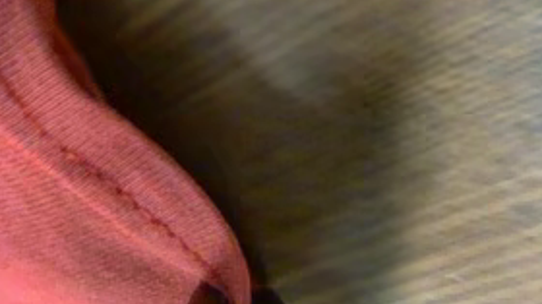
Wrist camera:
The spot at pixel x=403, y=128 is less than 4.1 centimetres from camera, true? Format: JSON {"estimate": false}
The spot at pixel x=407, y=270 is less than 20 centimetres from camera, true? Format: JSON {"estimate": true}
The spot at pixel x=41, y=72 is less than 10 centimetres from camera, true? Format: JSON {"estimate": true}
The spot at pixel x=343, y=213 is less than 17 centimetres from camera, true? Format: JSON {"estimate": true}
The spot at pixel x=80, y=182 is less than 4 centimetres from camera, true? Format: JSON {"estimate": false}
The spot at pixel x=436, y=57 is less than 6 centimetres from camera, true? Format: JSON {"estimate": false}
